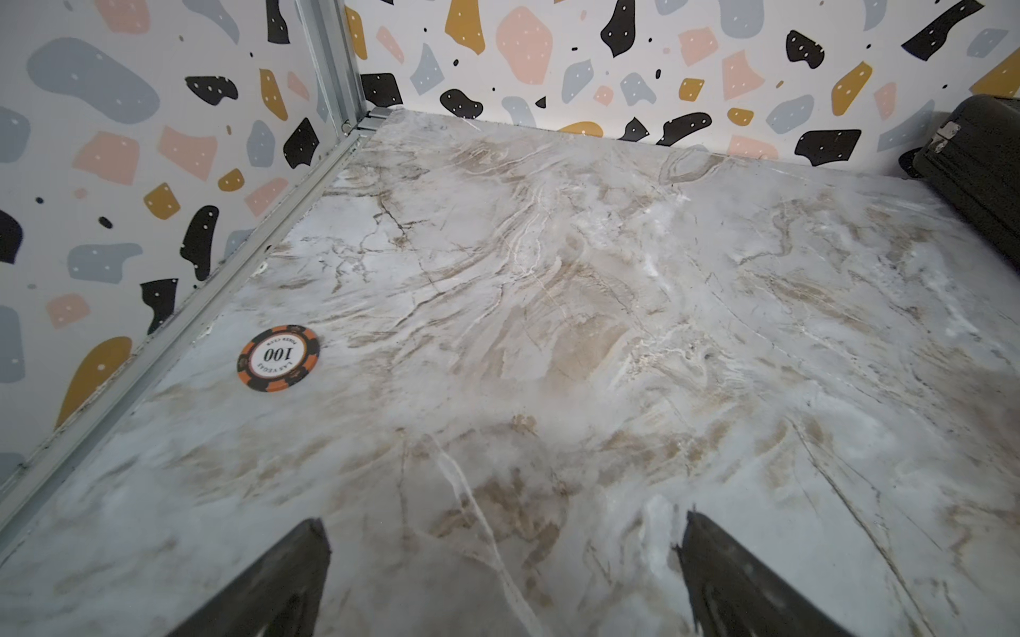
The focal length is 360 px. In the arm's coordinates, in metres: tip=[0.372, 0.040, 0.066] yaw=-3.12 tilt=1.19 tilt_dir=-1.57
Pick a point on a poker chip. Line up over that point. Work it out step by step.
Poker chip: at (280, 356)
Where the gripper would land: (498, 573)
Error right in the picture ≈ -0.118 m
Error up in the picture ≈ 0.094 m
Picture right, in the arm's axes = (cos(yaw), sin(yaw)) = (cos(-3.12), sin(-3.12)) = (-1.000, -0.022)
Picture up, in the arm's axes = (-sin(yaw), cos(yaw)) = (0.022, -1.000)
Move = error right * picture right + error up * picture up = -0.118 * (-1.000, -0.022) + 0.094 * (0.022, -1.000) = (0.120, -0.091) m
New position = tip + move = (0.372, 0.040) + (0.120, -0.091) = (0.492, -0.051) m
Distance to move = sqrt(0.120^2 + (-0.091)^2) = 0.151 m
Lined up already (within 0.02 m)? 0.151 >= 0.02, so no
